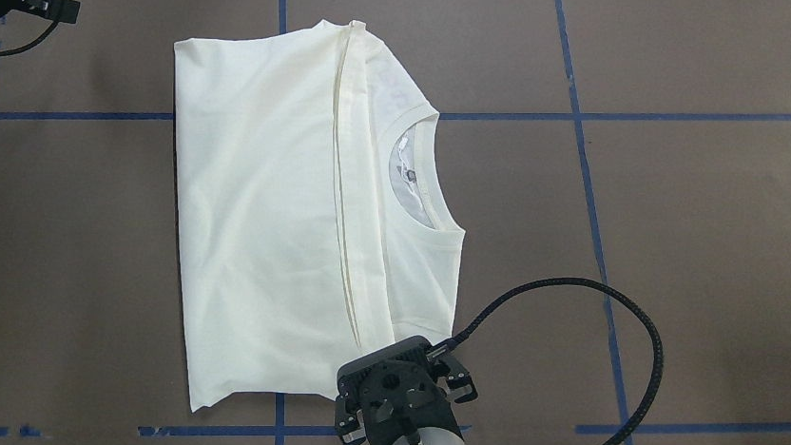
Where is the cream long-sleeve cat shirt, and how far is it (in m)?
(320, 242), 0.826 m
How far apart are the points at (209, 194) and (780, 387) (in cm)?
72.0
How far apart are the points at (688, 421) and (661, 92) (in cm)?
43.1
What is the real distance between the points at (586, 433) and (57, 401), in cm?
60.7
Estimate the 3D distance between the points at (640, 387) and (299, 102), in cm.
54.3
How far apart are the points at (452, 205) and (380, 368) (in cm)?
35.2
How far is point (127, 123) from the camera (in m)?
0.892
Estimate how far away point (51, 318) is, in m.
0.799
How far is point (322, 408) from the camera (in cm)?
76.4
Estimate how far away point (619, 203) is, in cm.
85.8
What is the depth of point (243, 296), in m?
0.796
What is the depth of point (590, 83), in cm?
92.5
